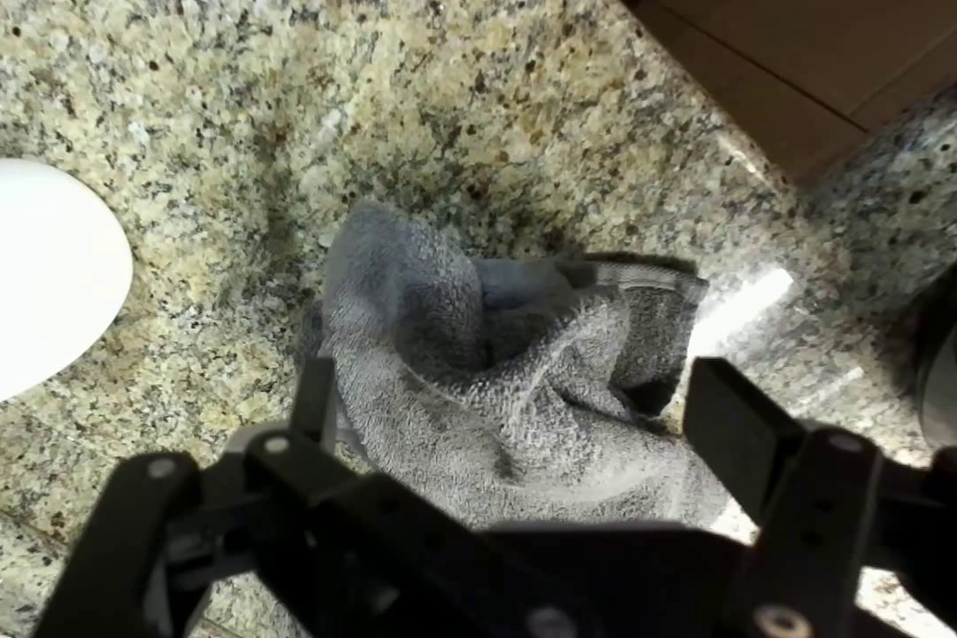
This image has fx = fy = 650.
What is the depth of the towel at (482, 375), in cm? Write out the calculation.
True size ≈ 22.9 cm
Opposite edges: (302, 339), (663, 411)
Apparent size = √((663 - 302)² + (411 - 339)²) = 368 px
Depth = focal length · true size / apparent size = 650 · 22.9 / 368 = 40.4 cm
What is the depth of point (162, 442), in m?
0.509
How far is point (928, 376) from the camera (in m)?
0.353
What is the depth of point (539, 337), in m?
0.254
